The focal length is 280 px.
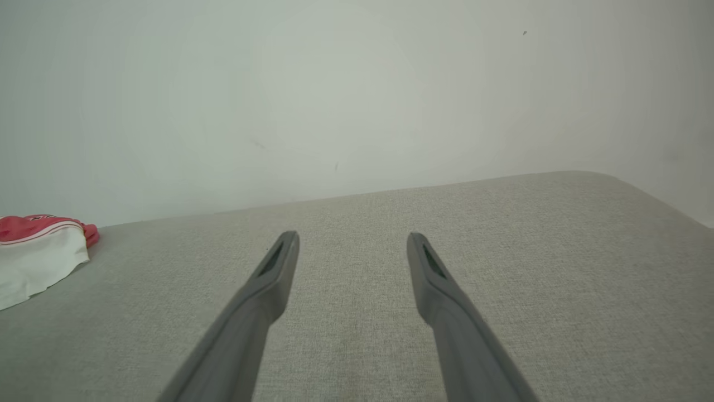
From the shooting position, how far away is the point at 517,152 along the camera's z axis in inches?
22.39

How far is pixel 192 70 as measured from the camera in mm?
536

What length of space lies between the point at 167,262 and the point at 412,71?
1.632 feet

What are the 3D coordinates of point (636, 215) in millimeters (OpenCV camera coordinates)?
(321, 17, 297)

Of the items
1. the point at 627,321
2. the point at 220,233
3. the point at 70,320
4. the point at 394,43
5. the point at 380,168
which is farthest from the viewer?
the point at 380,168

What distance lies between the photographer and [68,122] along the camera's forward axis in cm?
61.5

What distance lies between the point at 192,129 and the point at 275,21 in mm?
293

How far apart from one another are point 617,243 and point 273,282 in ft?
1.10

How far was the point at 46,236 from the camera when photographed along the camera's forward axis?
381 millimetres

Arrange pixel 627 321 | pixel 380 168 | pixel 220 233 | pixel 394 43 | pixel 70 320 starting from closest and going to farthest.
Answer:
pixel 627 321, pixel 70 320, pixel 220 233, pixel 394 43, pixel 380 168

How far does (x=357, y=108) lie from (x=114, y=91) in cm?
52.3

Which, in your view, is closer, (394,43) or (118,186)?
(394,43)

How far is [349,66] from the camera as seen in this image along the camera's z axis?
51.2 cm

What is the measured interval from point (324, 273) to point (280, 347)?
0.260 ft

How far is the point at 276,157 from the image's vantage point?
2.015 ft

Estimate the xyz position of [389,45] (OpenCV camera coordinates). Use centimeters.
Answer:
(6.5, -28.0, 49.0)

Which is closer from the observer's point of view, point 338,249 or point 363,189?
point 338,249

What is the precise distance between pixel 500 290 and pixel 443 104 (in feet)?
1.33

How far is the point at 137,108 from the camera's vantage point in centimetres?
58.5

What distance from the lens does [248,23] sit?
489 mm

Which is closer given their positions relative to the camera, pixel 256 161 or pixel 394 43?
pixel 394 43

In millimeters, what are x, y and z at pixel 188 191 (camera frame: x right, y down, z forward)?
(-411, -23, 675)

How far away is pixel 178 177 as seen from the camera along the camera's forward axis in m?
0.66
